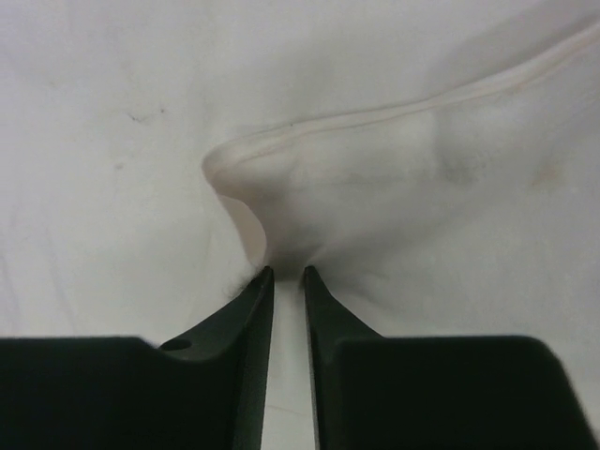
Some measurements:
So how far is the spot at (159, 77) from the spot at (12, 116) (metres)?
Approx. 0.082 m
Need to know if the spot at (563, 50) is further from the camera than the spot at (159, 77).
No
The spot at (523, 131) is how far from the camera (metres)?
Approx. 0.115 m
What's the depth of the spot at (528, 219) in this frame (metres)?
Approx. 0.123 m
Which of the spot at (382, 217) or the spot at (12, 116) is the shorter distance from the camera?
The spot at (382, 217)
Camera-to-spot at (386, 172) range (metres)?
Approx. 0.132 m
